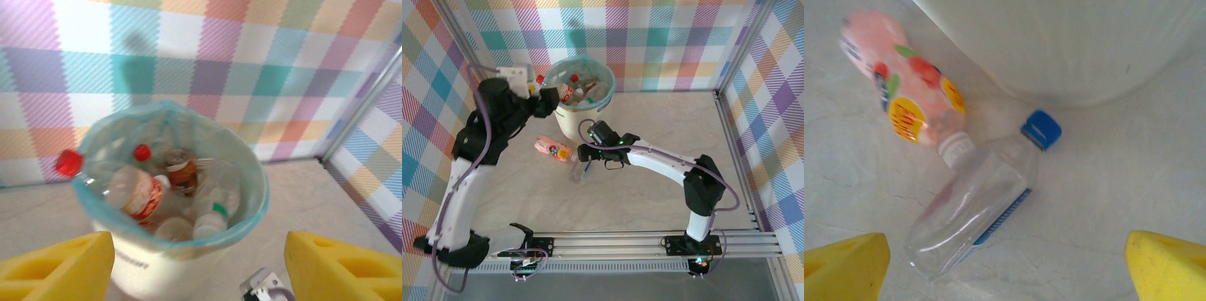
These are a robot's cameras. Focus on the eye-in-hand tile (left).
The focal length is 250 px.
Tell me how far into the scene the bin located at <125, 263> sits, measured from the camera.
12.7 in
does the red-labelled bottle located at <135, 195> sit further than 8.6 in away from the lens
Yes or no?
yes
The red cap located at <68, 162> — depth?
10.3 in
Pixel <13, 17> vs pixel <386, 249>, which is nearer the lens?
pixel <13, 17>
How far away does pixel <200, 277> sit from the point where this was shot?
14.3 in
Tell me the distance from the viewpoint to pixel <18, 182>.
24.1 in
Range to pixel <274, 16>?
20.6 in
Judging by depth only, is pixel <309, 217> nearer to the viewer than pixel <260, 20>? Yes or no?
no
